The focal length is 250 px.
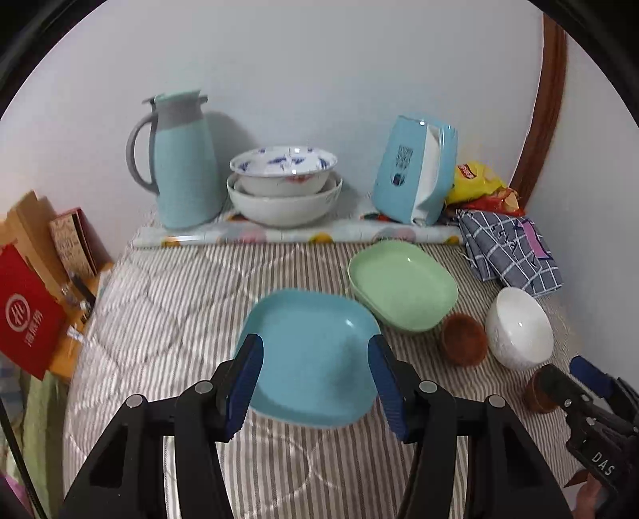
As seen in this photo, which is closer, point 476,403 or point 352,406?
point 476,403

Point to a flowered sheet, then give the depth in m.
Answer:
(295, 234), 0.377 m

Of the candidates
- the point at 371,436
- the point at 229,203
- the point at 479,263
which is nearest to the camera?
the point at 371,436

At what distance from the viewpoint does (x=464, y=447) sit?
18.6 cm

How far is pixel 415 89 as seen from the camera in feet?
1.226

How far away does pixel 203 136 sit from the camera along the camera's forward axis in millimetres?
325

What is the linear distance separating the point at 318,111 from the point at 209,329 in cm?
43.5

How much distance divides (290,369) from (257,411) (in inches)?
2.49

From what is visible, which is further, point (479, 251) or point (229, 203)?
point (229, 203)

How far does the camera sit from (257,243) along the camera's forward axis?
37.6 cm

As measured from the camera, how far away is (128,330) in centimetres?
25.5

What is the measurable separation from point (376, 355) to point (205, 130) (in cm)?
41.6

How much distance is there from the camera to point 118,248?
548 millimetres

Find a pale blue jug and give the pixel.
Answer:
[182,159]

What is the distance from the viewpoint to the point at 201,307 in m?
0.295

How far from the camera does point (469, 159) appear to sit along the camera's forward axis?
1.618ft

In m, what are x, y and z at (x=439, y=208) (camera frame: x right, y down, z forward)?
(0.242, -0.135, 0.423)

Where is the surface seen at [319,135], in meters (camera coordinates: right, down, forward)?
(0.008, -0.292, 0.443)

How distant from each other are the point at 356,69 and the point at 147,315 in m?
0.554
